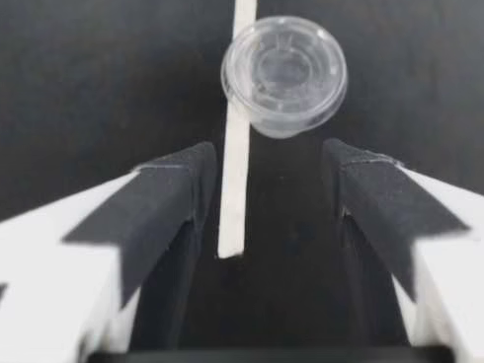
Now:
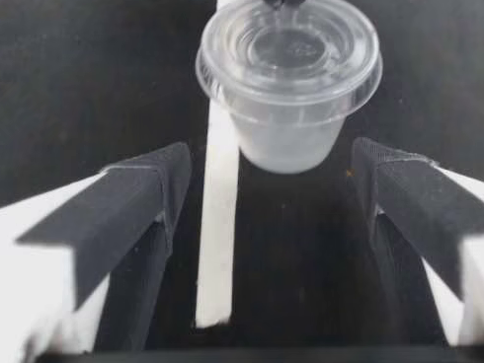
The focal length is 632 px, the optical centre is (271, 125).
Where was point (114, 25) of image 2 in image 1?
[159, 50]
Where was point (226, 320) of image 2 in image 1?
[240, 253]
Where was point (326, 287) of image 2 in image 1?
[312, 232]
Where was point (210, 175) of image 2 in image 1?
[229, 154]
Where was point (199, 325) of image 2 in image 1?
[220, 256]
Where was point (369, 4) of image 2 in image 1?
[343, 39]
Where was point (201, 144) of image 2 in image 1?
[222, 133]
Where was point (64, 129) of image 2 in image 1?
[123, 121]
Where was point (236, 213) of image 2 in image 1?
[247, 180]
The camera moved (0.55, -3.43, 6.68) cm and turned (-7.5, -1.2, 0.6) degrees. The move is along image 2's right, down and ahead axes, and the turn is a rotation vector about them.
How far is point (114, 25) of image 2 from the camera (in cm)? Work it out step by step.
Match in image 1: (159, 50)
Lens distortion: small
With the camera's turn undone = (159, 50) rotated by (7.5, 1.2, -0.6) degrees = (169, -34)
Parallax in y = -34 - 25 = -59 px
Pixels from centre = -34 - 125 = -159 px
Depth = (focal length * move down - pixels from centre * move ahead) / parallax = (632 * (-3.43) - (-159) * 6.68) / (-59) = (-2167.76 - (-1062.12)) / (-59) = -1105.64 / (-59) = 18.7 cm
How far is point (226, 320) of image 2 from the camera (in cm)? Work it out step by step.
Match in image 1: (240, 253)
Lens distortion: small
With the camera's turn undone = (240, 253) rotated by (7.5, 1.2, -0.6) degrees = (255, 169)
Parallax in y = 169 - 320 = -151 px
Pixels from centre = 169 - 125 = 44 px
Depth = (focal length * move down - pixels from centre * move ahead) / parallax = (632 * (-3.43) - 44 * 6.68) / (-151) = (-2167.76 - 293.92) / (-151) = -2461.68 / (-151) = 16.3 cm
